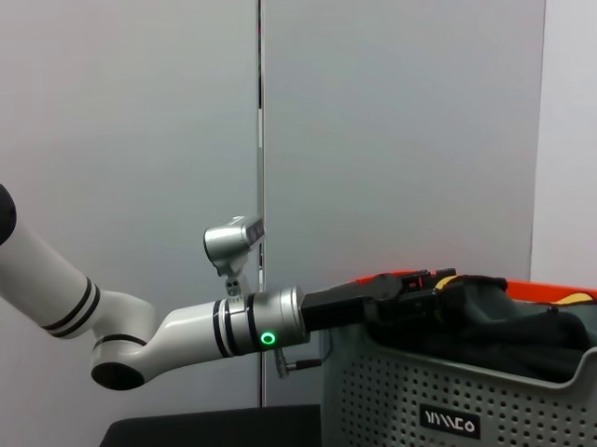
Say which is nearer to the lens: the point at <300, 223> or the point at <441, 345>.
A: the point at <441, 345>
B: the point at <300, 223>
A
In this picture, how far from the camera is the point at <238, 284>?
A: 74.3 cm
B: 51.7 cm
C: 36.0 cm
B
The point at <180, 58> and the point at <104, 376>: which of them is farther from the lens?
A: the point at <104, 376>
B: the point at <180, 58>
B
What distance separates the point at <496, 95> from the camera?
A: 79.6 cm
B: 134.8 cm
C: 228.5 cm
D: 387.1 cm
A
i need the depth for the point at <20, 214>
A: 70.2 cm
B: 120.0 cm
A
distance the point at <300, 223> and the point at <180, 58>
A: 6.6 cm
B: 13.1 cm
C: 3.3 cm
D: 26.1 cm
D
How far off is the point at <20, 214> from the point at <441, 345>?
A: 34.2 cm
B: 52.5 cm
B
